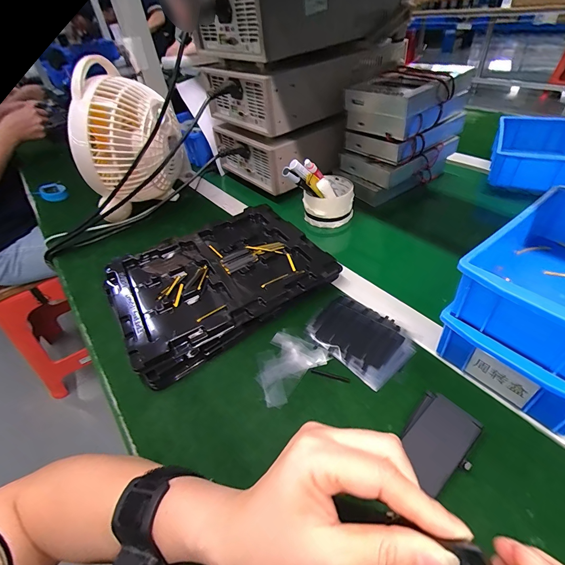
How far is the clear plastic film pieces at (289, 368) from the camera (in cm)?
35.4
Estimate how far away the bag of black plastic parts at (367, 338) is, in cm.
36.8
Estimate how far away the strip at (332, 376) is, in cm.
34.0
